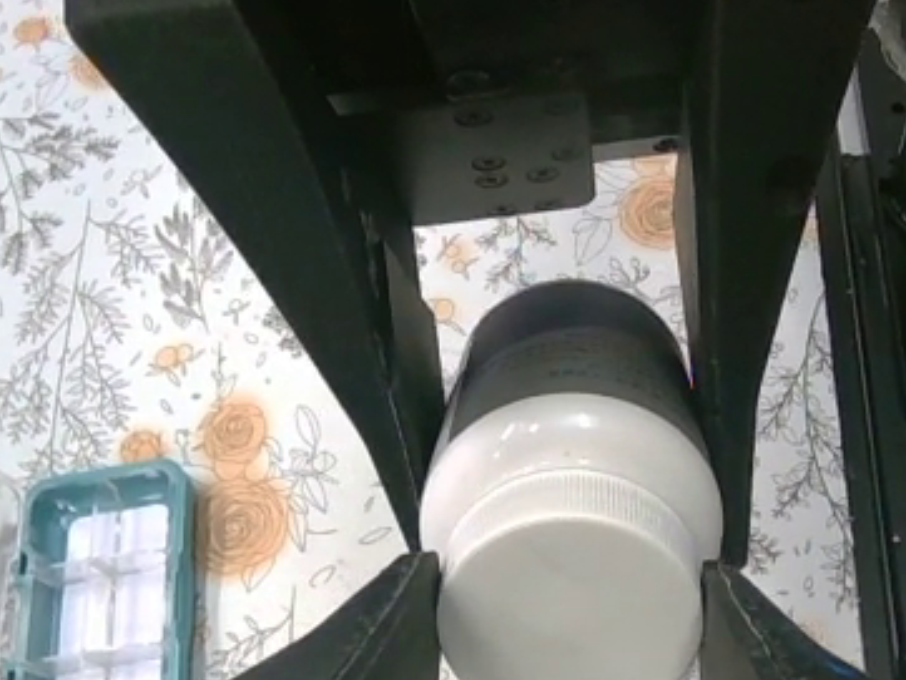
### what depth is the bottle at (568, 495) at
around 13.8 cm

